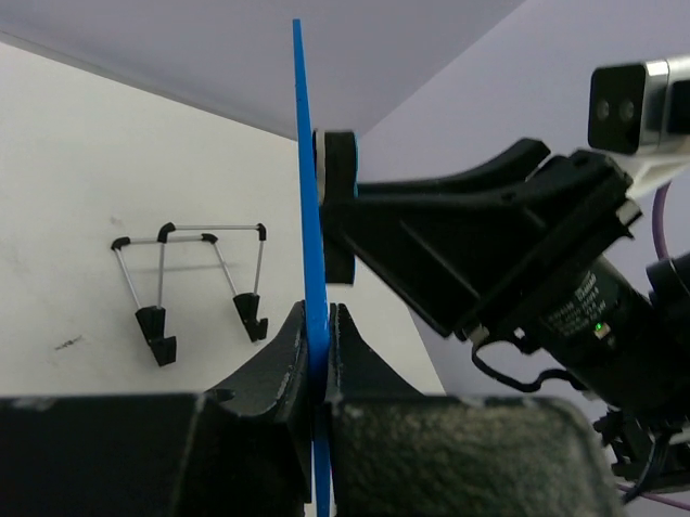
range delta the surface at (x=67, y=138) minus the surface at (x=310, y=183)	379 mm
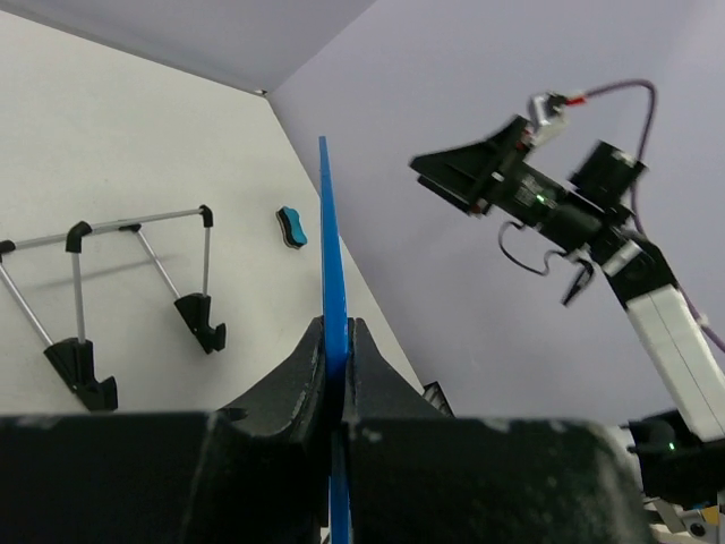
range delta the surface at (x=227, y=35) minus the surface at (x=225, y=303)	195 mm
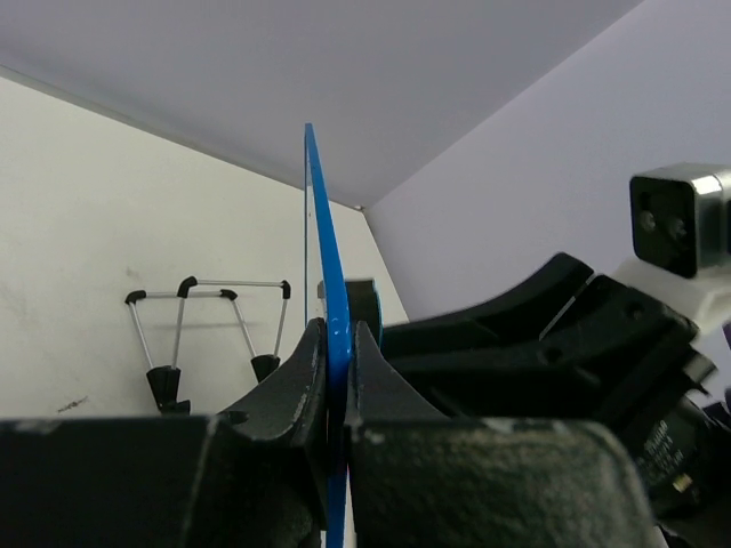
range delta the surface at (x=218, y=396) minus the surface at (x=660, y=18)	-302 mm
